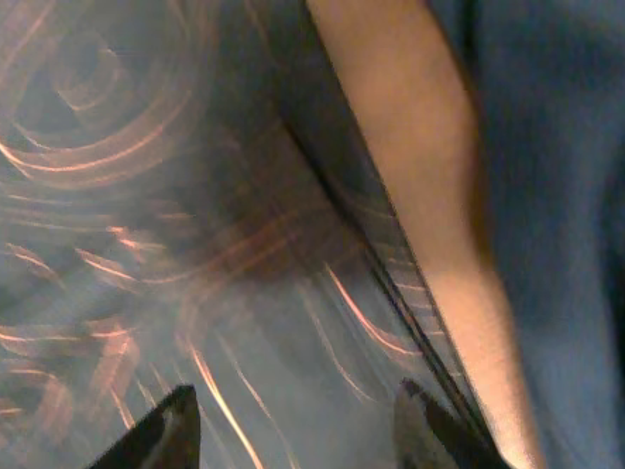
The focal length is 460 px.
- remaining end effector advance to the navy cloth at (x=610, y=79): 70 mm
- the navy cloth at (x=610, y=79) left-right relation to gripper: Right
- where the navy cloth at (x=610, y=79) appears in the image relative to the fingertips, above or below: Above
